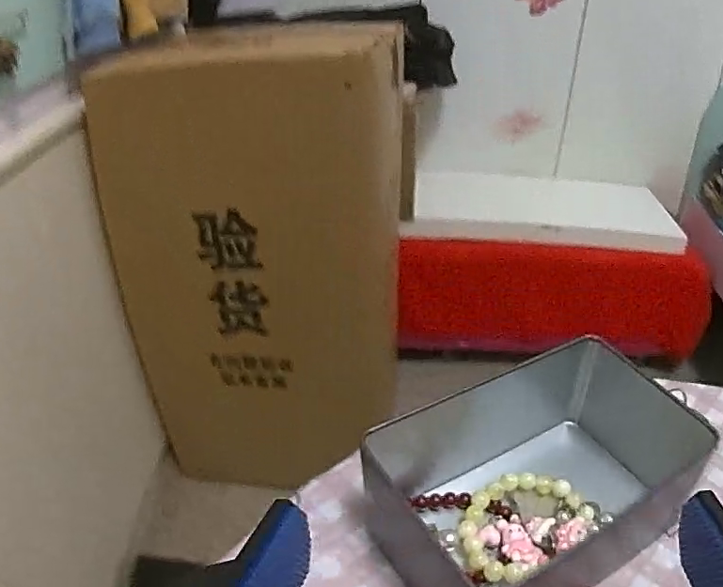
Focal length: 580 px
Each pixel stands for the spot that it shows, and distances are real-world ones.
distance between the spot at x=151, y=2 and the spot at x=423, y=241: 0.76 m
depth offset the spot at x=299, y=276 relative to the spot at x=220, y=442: -0.23 m
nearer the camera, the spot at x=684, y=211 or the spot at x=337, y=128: the spot at x=337, y=128
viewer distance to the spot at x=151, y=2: 0.89 m
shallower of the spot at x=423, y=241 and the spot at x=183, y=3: the spot at x=183, y=3
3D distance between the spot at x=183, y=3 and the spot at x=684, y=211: 1.37 m
